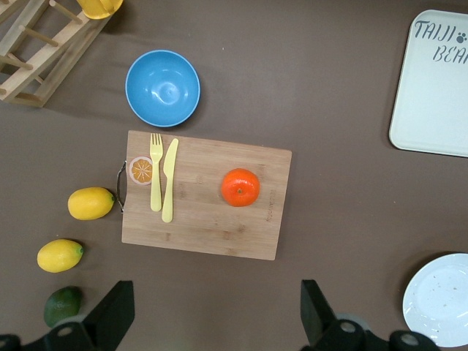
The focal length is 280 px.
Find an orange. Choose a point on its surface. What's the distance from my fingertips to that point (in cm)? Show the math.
Where the fingertips would meet: pixel (218, 285), depth: about 16.4 cm
Orange: pixel (241, 184), depth: about 52.4 cm
Forward = object depth - fingertip depth = 52.4 - 16.4 = 36.0 cm
Right of the fingertips: about 2.0 cm
Down from the fingertips: about -5.1 cm
Distance = sqrt(forward^2 + right^2 + down^2) = sqrt(36.0^2 + 2.0^2 + (-5.1)^2) = 36.4 cm
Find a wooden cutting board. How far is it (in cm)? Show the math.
Position in the image: (208, 226)
Edges: (127, 186), (283, 206)
Apparent span = sqrt((283 - 127)^2 + (206 - 186)^2) = 157 px
Actual span: about 32.4 cm
Distance = focal length * actual span / apparent span = 280 * 32.4 / 157 = 57.8 cm
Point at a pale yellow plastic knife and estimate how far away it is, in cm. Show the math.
Position in the image: (170, 161)
Edges: (165, 221), (171, 142)
Apparent span = sqrt((171 - 165)^2 + (221 - 142)^2) = 79 px
Actual span: about 16.4 cm
Distance = focal length * actual span / apparent span = 280 * 16.4 / 79 = 58.1 cm
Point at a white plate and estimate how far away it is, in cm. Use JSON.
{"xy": [436, 294], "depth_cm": 63.5}
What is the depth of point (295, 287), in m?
0.632
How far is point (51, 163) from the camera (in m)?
0.581
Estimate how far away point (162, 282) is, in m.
0.626
